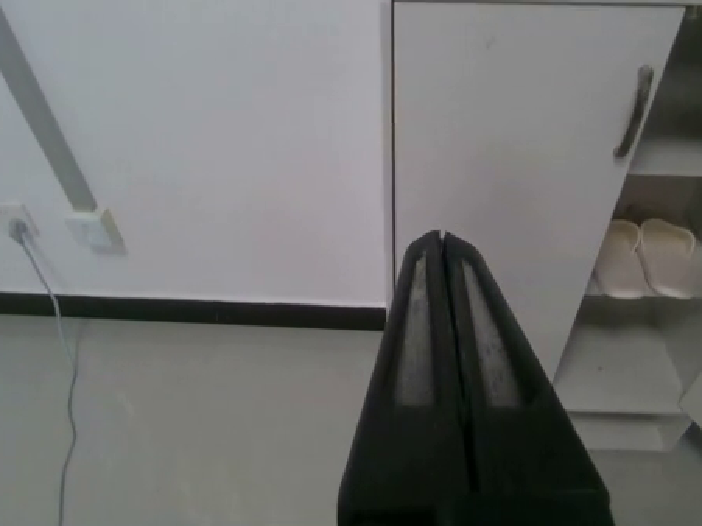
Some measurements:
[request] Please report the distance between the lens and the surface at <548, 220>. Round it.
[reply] 54 cm
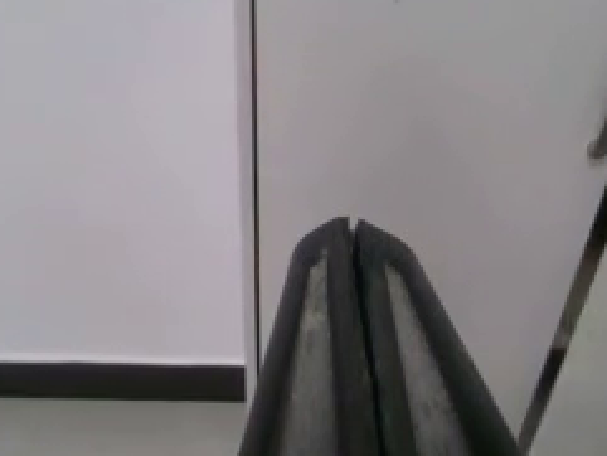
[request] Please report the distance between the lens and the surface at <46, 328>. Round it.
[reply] 104 cm
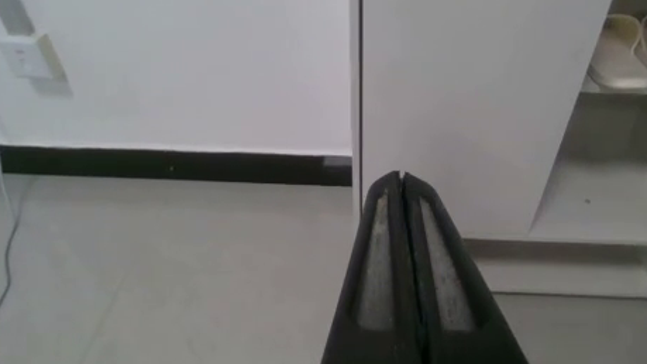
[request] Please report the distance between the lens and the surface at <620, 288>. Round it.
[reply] 71 cm
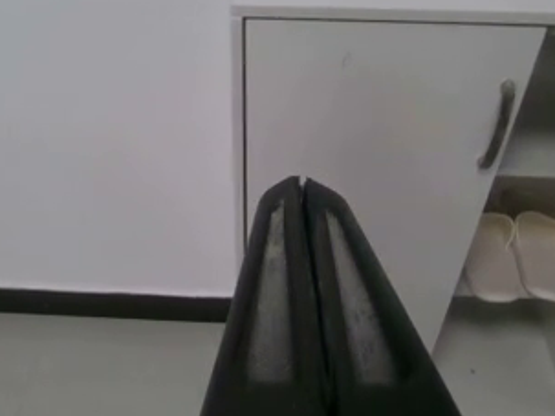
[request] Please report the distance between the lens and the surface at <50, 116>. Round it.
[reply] 86 cm
